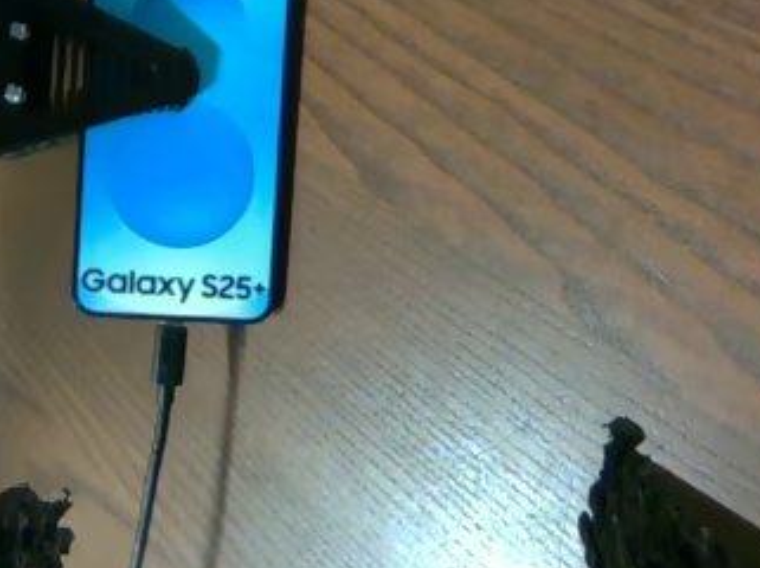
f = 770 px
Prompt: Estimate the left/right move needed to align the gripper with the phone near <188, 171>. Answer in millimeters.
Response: 40 to the left

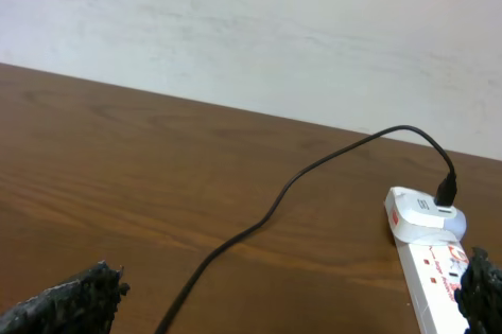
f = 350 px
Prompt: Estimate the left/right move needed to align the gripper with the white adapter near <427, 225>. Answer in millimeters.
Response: 138 to the right

